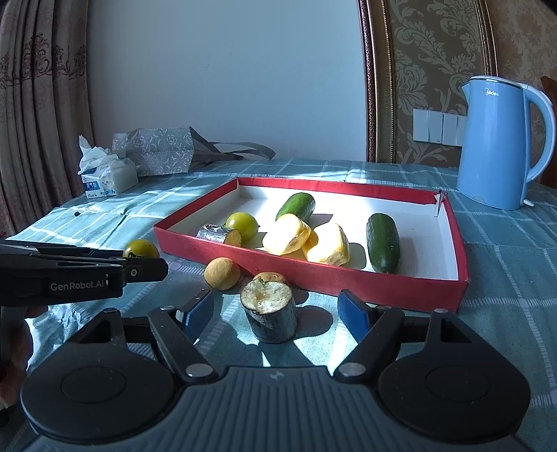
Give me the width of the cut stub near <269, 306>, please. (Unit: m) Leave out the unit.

0.032

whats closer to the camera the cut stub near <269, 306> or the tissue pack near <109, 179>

cut stub

